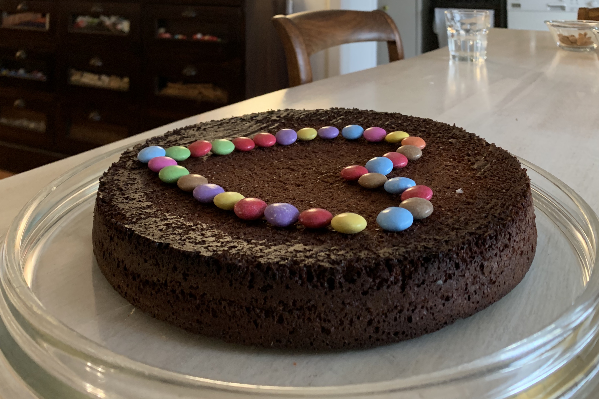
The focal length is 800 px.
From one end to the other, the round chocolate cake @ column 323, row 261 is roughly 0.190 meters.
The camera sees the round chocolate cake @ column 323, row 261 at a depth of 0.324 meters.
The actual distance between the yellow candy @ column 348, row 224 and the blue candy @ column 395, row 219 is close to 0.020 meters.
